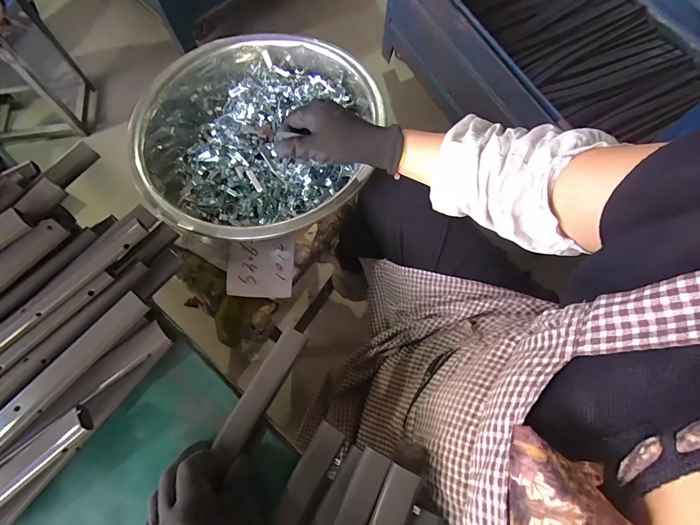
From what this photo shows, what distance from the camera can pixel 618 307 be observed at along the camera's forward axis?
19.5 centimetres

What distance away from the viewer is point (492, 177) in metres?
0.372

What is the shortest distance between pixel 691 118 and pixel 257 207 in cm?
74.2

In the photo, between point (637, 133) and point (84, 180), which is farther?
point (84, 180)

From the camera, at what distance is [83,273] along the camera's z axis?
1.235 feet

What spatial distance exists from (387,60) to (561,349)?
1.547m

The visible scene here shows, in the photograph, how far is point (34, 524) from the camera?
1.120ft

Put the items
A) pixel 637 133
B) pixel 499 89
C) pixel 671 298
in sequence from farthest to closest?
pixel 637 133
pixel 499 89
pixel 671 298

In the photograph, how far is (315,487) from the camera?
13.42 inches

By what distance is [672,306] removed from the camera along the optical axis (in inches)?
6.95

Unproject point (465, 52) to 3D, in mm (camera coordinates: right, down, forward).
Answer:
(335, -608, 1035)

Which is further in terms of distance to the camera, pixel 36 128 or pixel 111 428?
pixel 36 128

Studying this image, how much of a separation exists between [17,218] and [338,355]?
2.848 feet

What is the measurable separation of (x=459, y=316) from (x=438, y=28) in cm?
99.1

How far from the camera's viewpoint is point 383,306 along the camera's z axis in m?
0.621

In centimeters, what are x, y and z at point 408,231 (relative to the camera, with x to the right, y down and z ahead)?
(8.6, -4.6, 52.8)

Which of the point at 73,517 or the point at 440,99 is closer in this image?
the point at 73,517

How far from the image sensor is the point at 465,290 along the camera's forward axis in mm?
482

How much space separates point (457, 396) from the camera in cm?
34.9

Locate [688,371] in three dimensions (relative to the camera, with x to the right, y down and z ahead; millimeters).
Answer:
(157, 51, 166)

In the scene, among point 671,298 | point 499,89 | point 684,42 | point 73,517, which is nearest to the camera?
point 671,298

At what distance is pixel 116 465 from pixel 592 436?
1.361 ft

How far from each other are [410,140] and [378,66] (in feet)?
4.382
